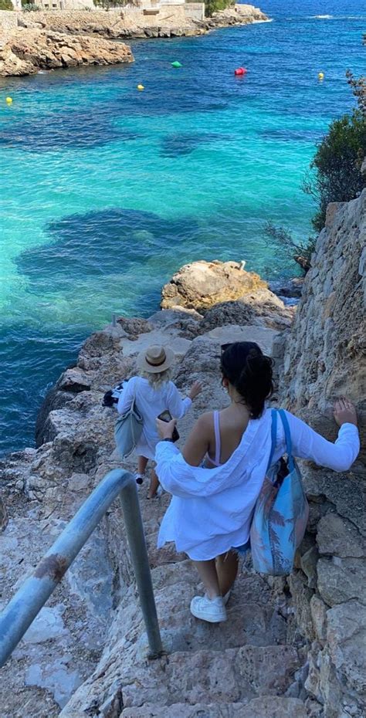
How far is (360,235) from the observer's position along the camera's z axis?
495 cm

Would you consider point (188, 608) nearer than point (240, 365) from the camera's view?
No

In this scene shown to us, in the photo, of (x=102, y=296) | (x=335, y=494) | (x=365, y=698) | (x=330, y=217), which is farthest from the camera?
(x=102, y=296)

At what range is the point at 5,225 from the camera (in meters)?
22.4

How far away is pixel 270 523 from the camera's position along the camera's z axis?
3021mm

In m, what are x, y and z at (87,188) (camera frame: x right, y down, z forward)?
(-4.37, -7.80, 26.02)

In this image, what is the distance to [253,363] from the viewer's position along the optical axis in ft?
9.46

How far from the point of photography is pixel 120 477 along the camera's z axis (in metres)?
2.48

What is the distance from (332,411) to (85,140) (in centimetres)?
3292

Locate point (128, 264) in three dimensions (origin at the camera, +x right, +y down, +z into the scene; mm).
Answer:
(-1878, -3263, 19594)

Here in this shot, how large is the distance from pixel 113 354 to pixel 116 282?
22.6 ft

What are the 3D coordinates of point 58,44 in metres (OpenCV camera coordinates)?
(-11.23, -28.32, 51.12)

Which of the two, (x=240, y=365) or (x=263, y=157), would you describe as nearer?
(x=240, y=365)

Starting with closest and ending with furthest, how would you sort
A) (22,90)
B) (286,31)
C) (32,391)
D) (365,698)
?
1. (365,698)
2. (32,391)
3. (22,90)
4. (286,31)

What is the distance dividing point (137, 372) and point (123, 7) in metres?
70.4

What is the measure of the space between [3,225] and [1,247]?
2.20 metres

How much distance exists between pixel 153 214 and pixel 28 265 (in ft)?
20.9

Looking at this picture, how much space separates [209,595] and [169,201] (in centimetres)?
2292

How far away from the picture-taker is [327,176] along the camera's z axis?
17.1m

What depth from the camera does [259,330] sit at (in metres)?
11.2

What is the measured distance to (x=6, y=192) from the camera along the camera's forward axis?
25.5m

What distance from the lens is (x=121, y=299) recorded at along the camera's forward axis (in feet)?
57.2

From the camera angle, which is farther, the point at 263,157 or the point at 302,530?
the point at 263,157
